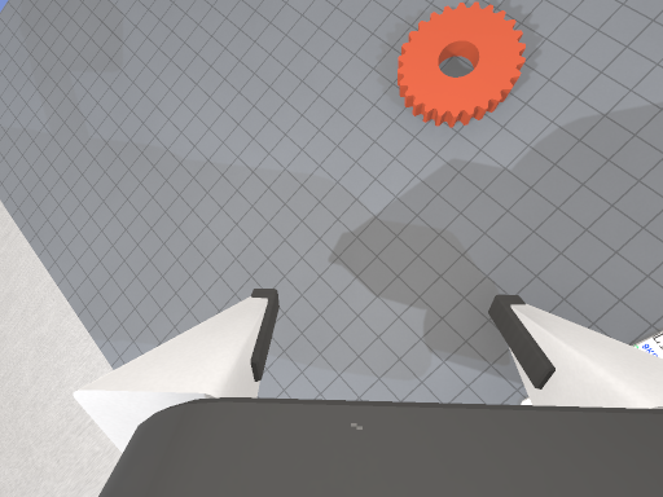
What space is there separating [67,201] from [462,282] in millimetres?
204

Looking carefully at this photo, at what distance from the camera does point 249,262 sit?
125mm

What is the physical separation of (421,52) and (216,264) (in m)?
0.122

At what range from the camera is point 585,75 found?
9.9 cm

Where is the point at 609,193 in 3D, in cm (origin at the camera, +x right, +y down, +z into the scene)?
(9.4, -1.9, 9.5)

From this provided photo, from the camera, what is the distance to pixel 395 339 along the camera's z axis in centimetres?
10.8

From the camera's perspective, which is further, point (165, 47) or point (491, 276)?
point (165, 47)

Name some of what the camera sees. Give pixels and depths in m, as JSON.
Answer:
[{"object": "gear", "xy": [469, 43], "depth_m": 0.102}]

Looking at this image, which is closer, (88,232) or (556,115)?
(556,115)

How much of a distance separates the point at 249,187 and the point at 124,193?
71mm

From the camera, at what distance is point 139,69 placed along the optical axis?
14.8 centimetres

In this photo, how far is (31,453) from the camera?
42.55 inches

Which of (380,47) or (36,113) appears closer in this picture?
(380,47)

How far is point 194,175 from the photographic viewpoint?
0.442 feet

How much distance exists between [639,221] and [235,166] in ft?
0.507

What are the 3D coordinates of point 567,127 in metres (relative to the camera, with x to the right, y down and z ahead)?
(0.084, -0.043, 0.099)

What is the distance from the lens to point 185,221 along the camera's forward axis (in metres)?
0.134

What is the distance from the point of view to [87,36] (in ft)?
0.521
